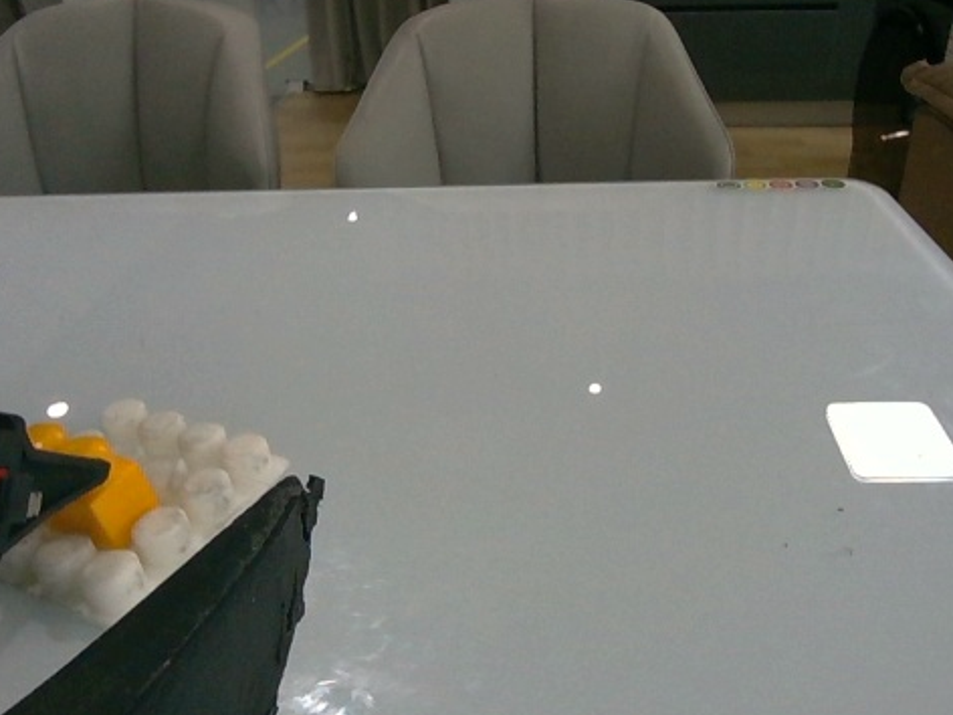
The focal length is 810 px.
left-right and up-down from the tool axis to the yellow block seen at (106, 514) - 8.8 in to the left; 8.5 in down.
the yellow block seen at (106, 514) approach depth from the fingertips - 8.3 in.
